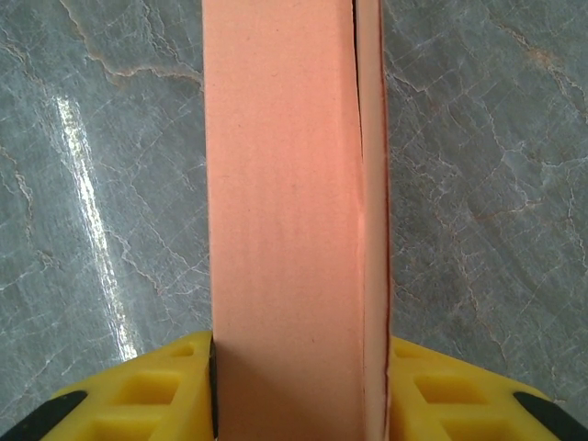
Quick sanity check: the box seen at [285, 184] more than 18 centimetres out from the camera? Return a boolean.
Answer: False
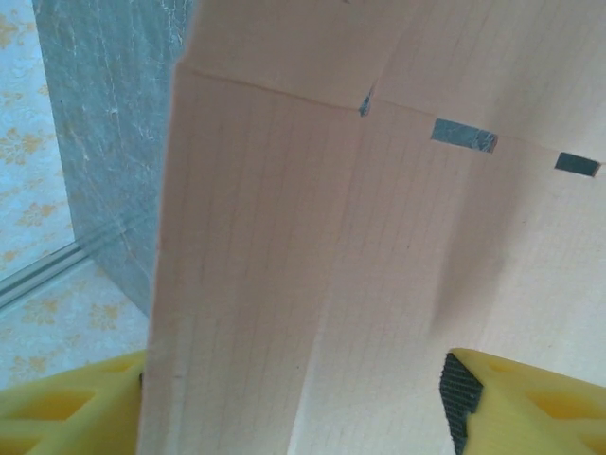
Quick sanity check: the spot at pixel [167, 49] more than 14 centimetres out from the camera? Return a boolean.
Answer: True
